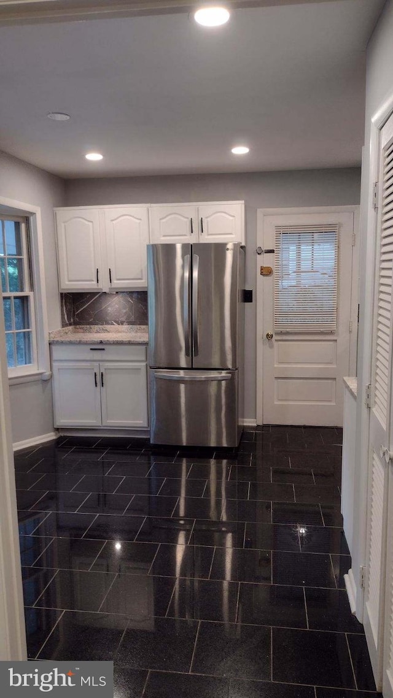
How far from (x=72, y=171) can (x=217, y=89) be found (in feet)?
7.85

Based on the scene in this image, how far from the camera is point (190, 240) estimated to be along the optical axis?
15.2 ft

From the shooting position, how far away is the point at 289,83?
8.63 ft

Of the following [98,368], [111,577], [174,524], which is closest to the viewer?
[111,577]

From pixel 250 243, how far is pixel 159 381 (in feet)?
5.40

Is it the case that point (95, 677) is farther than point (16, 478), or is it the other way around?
point (16, 478)

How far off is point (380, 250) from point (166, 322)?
266 cm

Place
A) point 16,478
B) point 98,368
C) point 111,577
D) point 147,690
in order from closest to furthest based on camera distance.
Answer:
point 147,690 < point 111,577 < point 16,478 < point 98,368

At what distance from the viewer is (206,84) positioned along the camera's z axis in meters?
2.62

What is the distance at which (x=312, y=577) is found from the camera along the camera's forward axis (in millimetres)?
2469

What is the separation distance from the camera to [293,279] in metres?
4.80

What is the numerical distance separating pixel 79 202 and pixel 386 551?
4.47m

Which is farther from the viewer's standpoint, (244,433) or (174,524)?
(244,433)

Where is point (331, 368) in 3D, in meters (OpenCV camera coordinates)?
(1.33, 0.20, 4.87)

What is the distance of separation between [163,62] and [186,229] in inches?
90.0

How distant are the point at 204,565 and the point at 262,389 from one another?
8.44 feet

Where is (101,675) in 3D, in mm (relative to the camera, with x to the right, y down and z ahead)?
(-352, 1205, 1812)

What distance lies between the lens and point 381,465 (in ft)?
5.74

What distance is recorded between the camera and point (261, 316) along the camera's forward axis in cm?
489

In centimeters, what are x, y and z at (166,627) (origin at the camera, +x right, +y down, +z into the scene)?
(-13, 120, 212)

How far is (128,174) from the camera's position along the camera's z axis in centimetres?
482

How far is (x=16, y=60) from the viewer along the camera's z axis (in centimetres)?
230

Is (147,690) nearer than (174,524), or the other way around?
(147,690)
